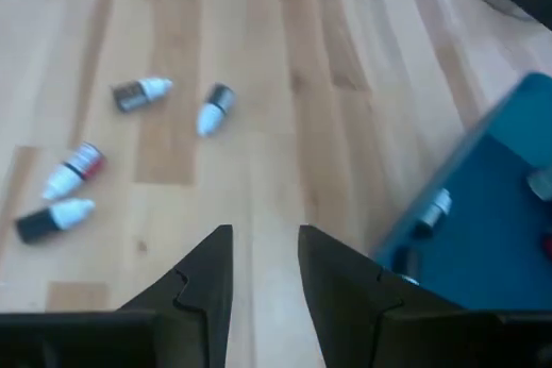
- Scanning the photo from the right edge inward, does the white cap located at (x=212, y=116) show up later than the bottle located at (x=77, y=170)?
- No
- If a pan meant to centre the bottle located at (x=77, y=170) went the right way but far too far, which edge of the view would the bottle located at (x=77, y=170) drift toward, left or right?
- Right
